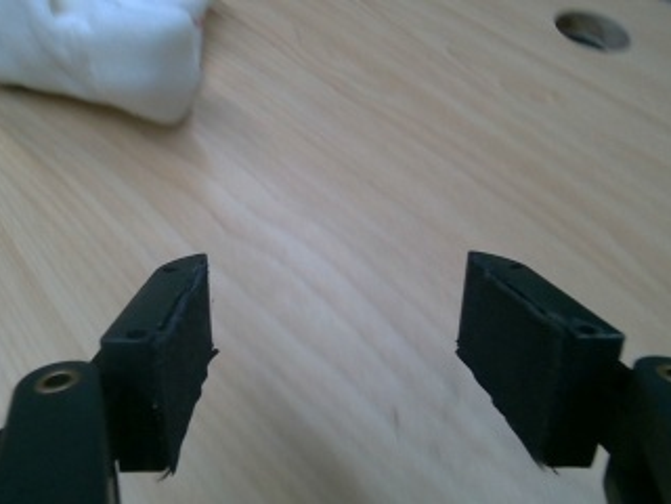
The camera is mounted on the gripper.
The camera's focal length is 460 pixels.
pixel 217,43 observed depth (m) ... 0.258
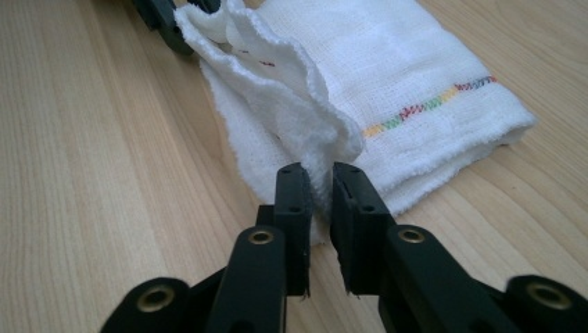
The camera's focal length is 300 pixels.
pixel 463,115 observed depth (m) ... 0.136
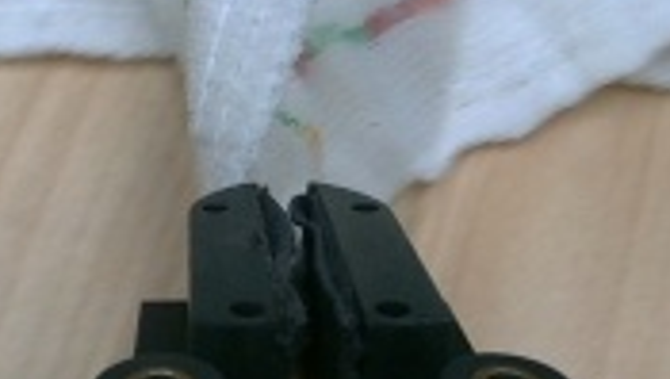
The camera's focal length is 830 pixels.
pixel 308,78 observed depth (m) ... 0.150
